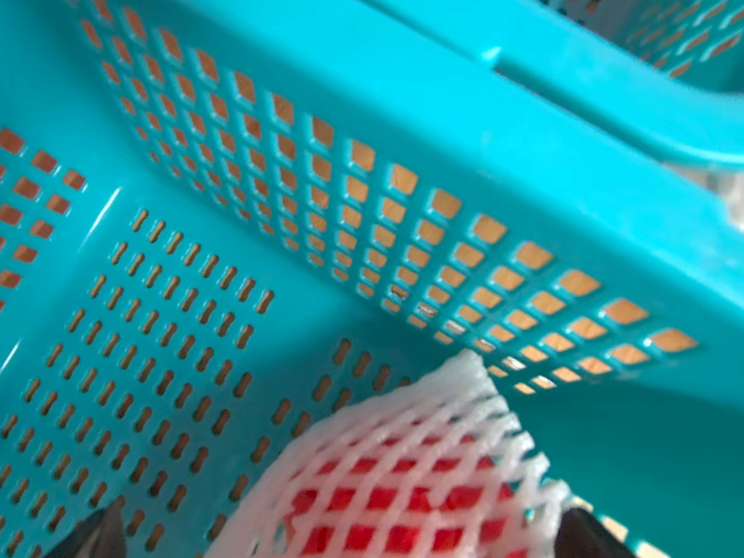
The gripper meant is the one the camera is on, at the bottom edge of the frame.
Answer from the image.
**Question:** Along the gripper's pointing direction, how far is the fingertip plane from the red apple near (388, 542)? Answer in a sentence.
**Answer:** Only counting the approach direction, the red apple near (388, 542) is forward of the fingertip plane by 1.0 cm.

**Question:** Please say if the red apple near (388, 542) is on the left or right of the tool. Answer in a sentence.
**Answer:** With the gripper as reference, the red apple near (388, 542) sits to the right.

**Question:** vertical distance from gripper axis to the red apple near (388, 542) (end-effector frame)? Answer in a sentence.
**Answer:** From the hand camera's perspective, the red apple near (388, 542) is offset from the gripper centerline by 1.8 cm down.

